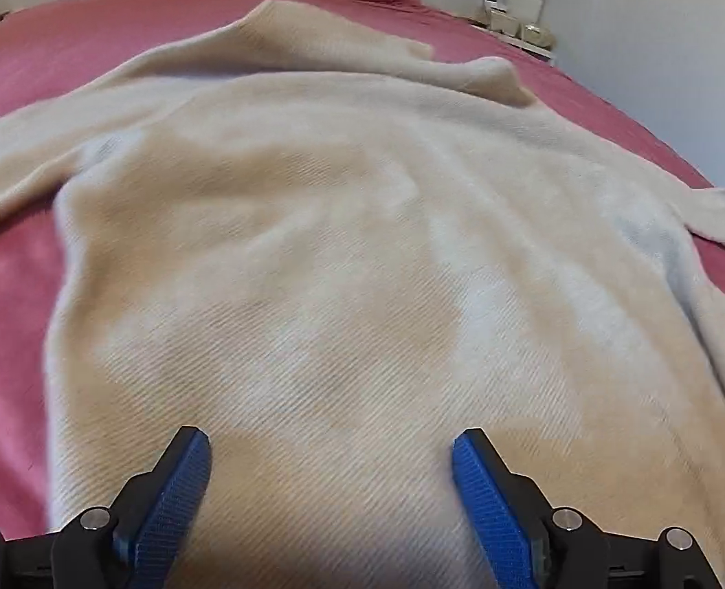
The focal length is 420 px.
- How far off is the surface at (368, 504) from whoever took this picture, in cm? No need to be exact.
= 10
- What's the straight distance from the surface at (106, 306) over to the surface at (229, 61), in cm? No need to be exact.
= 25
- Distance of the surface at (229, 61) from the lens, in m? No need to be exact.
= 0.28
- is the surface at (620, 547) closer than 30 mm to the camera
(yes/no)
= No
